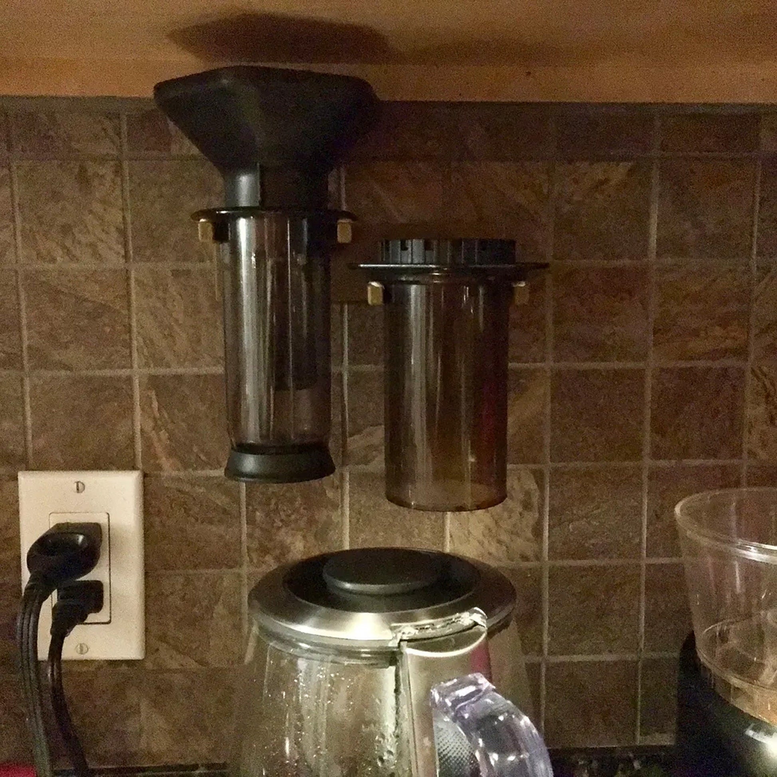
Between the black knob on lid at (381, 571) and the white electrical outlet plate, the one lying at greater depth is the white electrical outlet plate.
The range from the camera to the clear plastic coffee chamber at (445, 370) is 70 cm.
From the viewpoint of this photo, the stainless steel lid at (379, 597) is 65 cm away.
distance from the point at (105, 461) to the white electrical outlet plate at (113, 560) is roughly 6 cm
